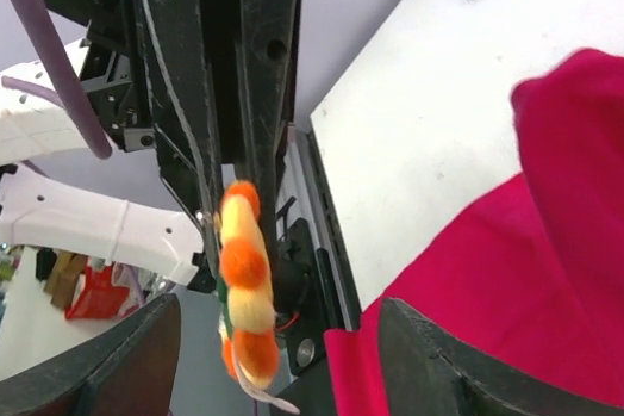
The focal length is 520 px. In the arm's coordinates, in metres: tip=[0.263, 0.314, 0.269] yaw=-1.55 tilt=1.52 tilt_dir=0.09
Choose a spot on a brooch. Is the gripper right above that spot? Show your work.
Brooch: at (245, 278)
Spot straight below the gripper: (277, 304)
Gap right in the picture ≈ 0.000 m
Gap up in the picture ≈ 0.005 m
Picture right, in the arm's axes = (cos(yaw), sin(yaw)) = (cos(-1.55), sin(-1.55)) = (0.021, -1.000)
Picture up, in the arm's axes = (-sin(yaw), cos(yaw)) = (1.000, 0.021)
Move = gap right * picture right + gap up * picture up = 0.000 * (0.021, -1.000) + 0.005 * (1.000, 0.021) = (0.005, 0.000) m
Goal = tip + move = (0.263, 0.314) + (0.005, 0.000) = (0.268, 0.314) m
Distance to move = sqrt(0.005^2 + 0.000^2) = 0.005 m
Lined up (within 0.02 m)? 0.005 < 0.02, so yes
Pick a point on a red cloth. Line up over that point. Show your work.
Red cloth: at (621, 229)
Spot straight below the gripper: (277, 304)
Gap right in the picture ≈ 0.045 m
Gap up in the picture ≈ 0.068 m
Picture right, in the arm's axes = (cos(yaw), sin(yaw)) = (cos(-1.55), sin(-1.55)) = (0.021, -1.000)
Picture up, in the arm's axes = (-sin(yaw), cos(yaw)) = (1.000, 0.021)
Move = gap right * picture right + gap up * picture up = 0.045 * (0.021, -1.000) + 0.068 * (1.000, 0.021) = (0.069, -0.044) m
Goal = tip + move = (0.263, 0.314) + (0.069, -0.044) = (0.332, 0.270) m
Distance to move = sqrt(0.069^2 + (-0.044)^2) = 0.082 m
Lined up before moving (within 0.02 m)? 0.082 >= 0.02, so no
